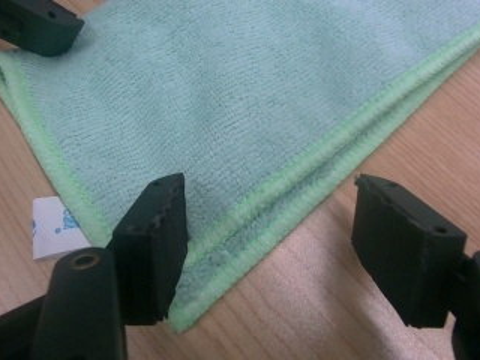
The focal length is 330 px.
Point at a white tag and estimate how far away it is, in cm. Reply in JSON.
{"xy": [56, 228], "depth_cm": 10.7}
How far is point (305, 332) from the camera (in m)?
0.096
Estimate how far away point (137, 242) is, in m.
0.065
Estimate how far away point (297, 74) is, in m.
0.127
